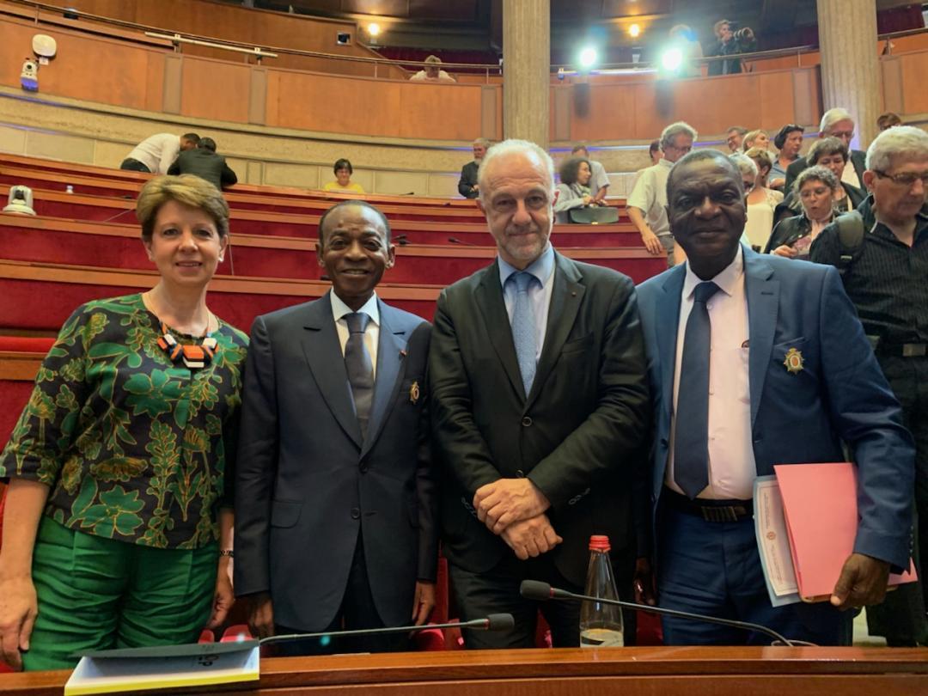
### Quick check: how far is the spot at pixel 766,381 from the pink folder located at 821,523?
approx. 0.30 metres

### The green trousers located at 113,595 or the microphone on stand located at 564,594: which one is nearer the camera?
the microphone on stand

### What is the depth value of the man holding folder located at 757,414?
approx. 2.06 metres

### Estimate, in the real 3D scene, the distance from the spot at pixel 773,389 to the man holding folder located at 757,414.
approx. 0.06 metres

### How far would I have to move to get from the microphone on stand located at 564,594 to the plastic water bottle located at 596,612 in a straight line?
approx. 0.36 metres

### Can you tell if the plastic water bottle is more than 2.8 metres away from the camera?
no

### For the log: distance between the green trousers located at 113,595 and the spot at pixel 78,417?
approx. 0.36 metres

